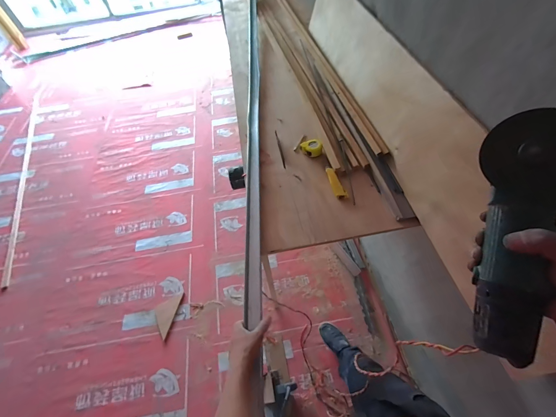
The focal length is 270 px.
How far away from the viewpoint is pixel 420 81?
0.828 meters

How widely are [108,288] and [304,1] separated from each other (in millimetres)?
2560

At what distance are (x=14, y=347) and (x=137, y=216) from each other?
1.046m

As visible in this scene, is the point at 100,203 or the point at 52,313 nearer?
the point at 52,313

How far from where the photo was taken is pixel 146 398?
1.389 m

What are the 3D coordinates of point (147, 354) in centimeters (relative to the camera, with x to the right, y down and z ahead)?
(-74.3, 83.6, 153.3)

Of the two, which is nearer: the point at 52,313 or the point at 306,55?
the point at 306,55

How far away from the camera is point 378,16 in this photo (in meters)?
1.071

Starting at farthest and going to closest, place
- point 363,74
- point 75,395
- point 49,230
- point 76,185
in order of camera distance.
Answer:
point 76,185 > point 49,230 > point 75,395 > point 363,74

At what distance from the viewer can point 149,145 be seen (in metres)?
2.613

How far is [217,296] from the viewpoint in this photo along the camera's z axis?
1684 millimetres

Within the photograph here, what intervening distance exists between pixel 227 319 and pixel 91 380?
0.788 metres

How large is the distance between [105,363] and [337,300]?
4.494ft

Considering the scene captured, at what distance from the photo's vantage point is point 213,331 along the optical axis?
5.127 ft

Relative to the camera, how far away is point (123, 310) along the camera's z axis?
1.681m

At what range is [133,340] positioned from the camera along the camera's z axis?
157.3 centimetres

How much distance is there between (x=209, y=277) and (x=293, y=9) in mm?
2042

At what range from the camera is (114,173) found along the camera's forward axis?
7.909ft

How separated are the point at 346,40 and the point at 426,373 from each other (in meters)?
1.536

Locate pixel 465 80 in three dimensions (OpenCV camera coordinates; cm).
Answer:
(50.2, -34.3, 71.7)

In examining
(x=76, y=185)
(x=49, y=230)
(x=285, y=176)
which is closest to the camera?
(x=285, y=176)

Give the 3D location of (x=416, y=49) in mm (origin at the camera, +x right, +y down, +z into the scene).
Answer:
(455, -523, 881)

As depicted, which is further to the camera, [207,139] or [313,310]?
[207,139]
